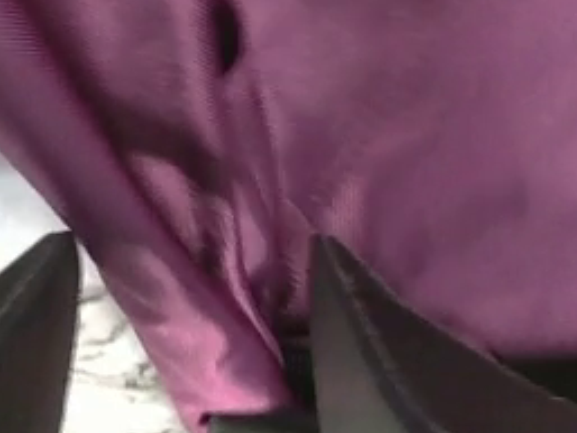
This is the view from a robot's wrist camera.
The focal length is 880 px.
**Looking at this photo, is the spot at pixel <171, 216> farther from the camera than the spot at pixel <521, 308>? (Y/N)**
N

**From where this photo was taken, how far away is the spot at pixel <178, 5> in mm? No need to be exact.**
142 millimeters

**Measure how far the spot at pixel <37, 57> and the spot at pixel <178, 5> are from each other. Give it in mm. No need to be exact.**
24 millimeters

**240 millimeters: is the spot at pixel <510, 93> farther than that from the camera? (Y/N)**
N

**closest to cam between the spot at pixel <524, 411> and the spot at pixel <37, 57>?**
The spot at pixel <524, 411>

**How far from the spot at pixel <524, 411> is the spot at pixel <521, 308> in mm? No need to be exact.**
151 millimeters

